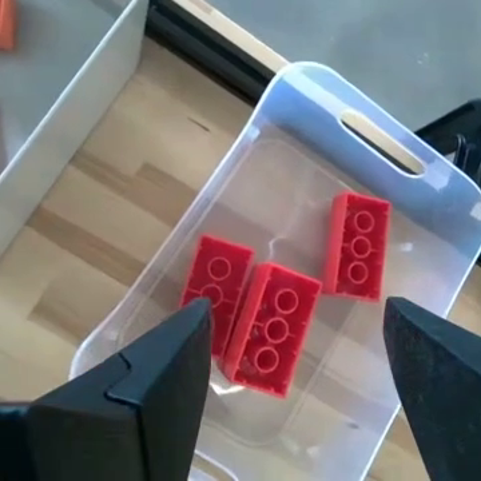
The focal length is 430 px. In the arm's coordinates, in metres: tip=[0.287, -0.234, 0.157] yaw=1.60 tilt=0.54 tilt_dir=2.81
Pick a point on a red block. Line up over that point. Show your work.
Red block: at (270, 332)
Where the gripper would land: (229, 308)
Offset right in the picture ≈ 0.021 m
Offset up in the picture ≈ -0.012 m
Picture right, in the arm's axes = (cos(yaw), sin(yaw)) = (cos(1.60), sin(1.60)) = (-0.029, 1.000)
Picture up, in the arm's axes = (-sin(yaw), cos(yaw)) = (-1.000, -0.029)
Move = offset right × picture right + offset up × picture up = 0.021 × (-0.029, 1.000) + (-0.012) × (-1.000, -0.029) = (0.011, 0.021) m
New position = tip + move = (0.287, -0.234) + (0.011, 0.021) = (0.298, -0.213) m
Distance to move = √(0.011² + 0.021²) = 0.024 m
Lined up to begin with (within 0.02 m)? 0.024 ≥ 0.02, so no
